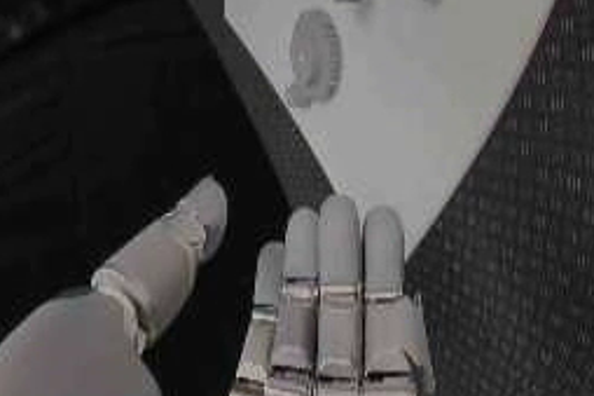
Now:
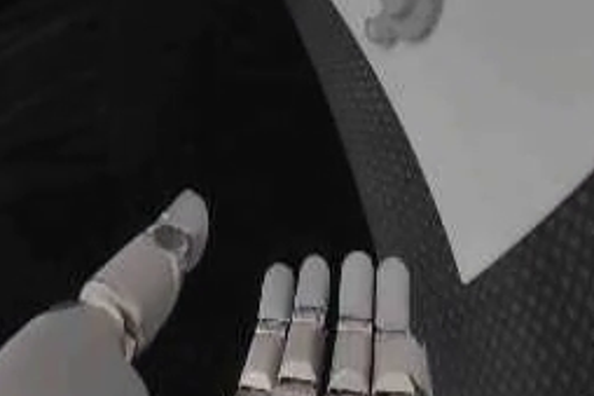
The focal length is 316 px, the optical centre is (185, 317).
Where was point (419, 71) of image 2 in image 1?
[332, 122]
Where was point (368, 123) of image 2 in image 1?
[298, 168]
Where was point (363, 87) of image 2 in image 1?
[292, 139]
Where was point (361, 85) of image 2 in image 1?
[290, 137]
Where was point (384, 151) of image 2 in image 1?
[313, 190]
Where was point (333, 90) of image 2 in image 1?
[269, 143]
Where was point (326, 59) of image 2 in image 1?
[261, 117]
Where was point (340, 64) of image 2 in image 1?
[272, 120]
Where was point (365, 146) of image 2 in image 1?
[299, 188]
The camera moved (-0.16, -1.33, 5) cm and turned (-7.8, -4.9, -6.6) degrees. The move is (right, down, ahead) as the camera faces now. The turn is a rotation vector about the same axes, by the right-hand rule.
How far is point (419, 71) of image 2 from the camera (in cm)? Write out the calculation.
Same point in image 1: (332, 122)
Lens distortion: too large to triangulate
Estimated depth ≈ 16.0 cm
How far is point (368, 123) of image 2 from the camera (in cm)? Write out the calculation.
Same point in image 1: (298, 168)
Lens distortion: too large to triangulate
Estimated depth ≈ 26.3 cm
